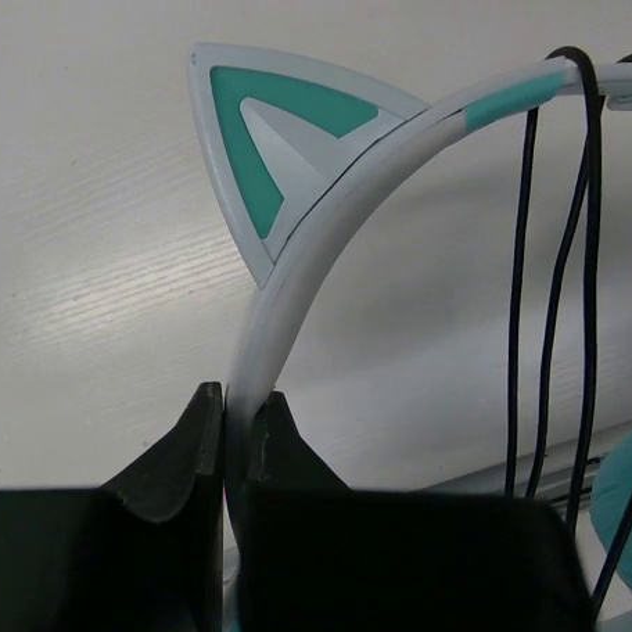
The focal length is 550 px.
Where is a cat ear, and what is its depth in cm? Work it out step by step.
Pixel: (284, 121)
Opposite edges: (190, 55), (331, 184)
Apparent size = √((331 - 190)² + (184 - 55)²) = 191 px
True size ≈ 4.1 cm
Depth = focal length × true size / apparent size = 550 × 4.1 / 191 = 11.8 cm
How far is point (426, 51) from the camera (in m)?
0.308
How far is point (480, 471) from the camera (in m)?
0.340
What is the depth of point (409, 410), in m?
0.336
